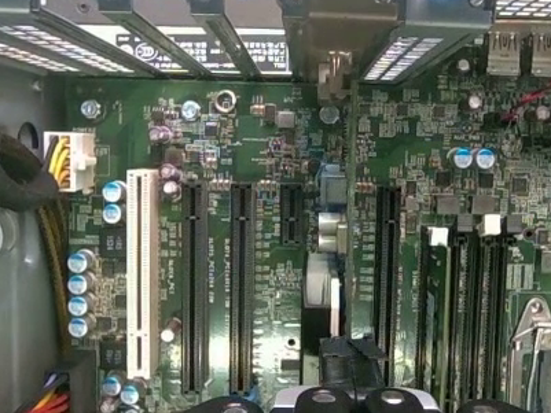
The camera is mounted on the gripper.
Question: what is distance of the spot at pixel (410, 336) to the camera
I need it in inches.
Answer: 9.2 in

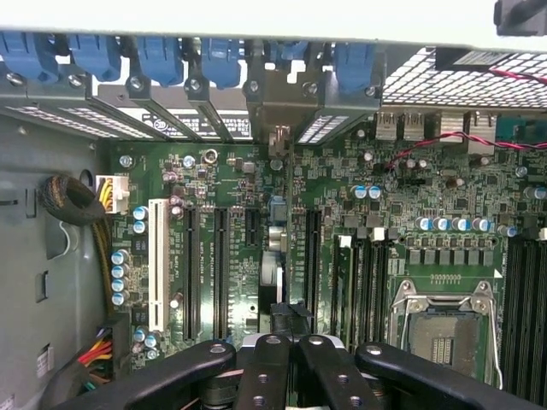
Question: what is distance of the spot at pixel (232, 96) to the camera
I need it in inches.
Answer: 4.8 in

